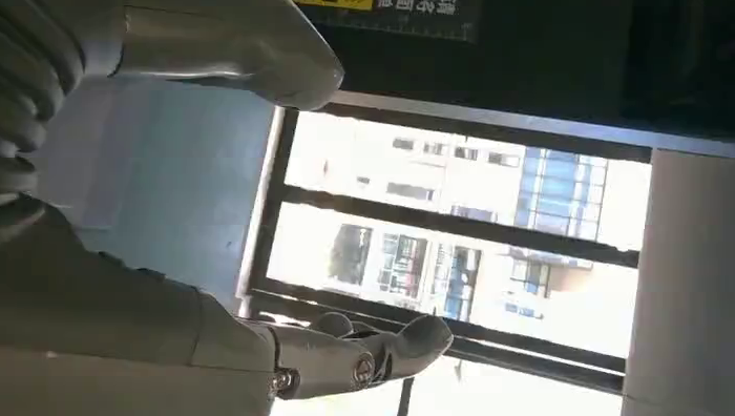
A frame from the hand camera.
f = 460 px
Q: I need the actual distance from point 245,131 to point 475,94, not the on-screen one.
A: 45.3 cm.
Q: Quick check: how far is point 383,13 from point 538,201?
A: 232.1 cm.
Q: Depth-wise, which is further back, point 475,94 or point 518,338?
A: Point 518,338.
